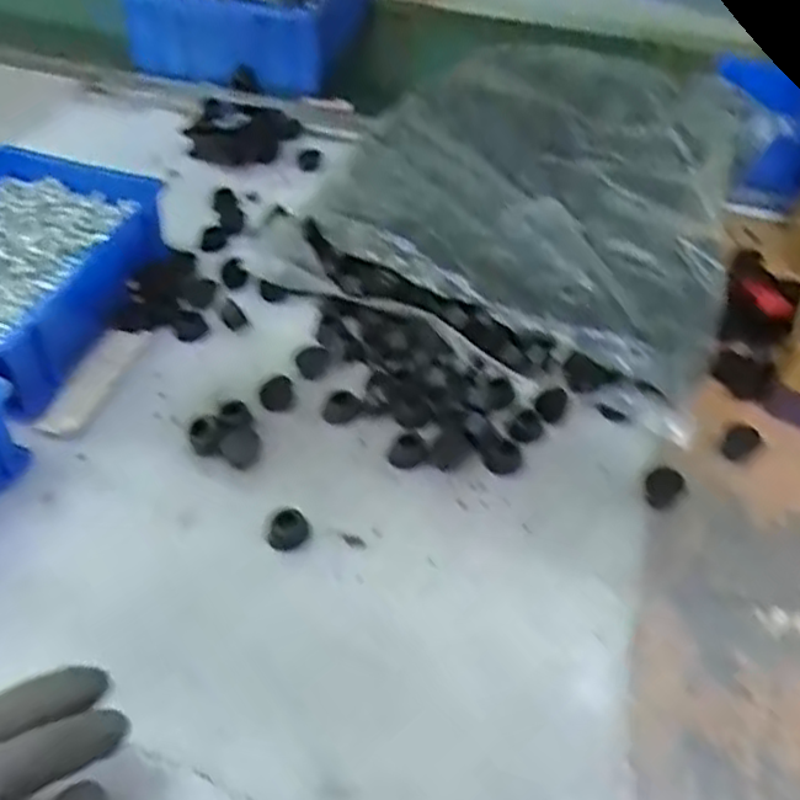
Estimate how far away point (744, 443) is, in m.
0.504
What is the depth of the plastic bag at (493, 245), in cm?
65.5
